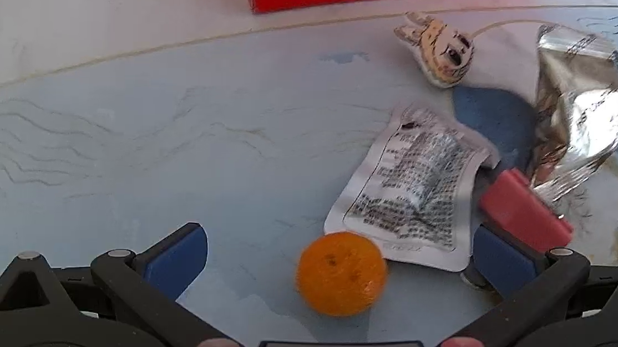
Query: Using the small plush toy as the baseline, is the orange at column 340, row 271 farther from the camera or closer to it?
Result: Closer
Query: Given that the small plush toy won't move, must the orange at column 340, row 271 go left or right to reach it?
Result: Right
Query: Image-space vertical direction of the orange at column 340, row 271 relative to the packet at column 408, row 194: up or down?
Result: Down
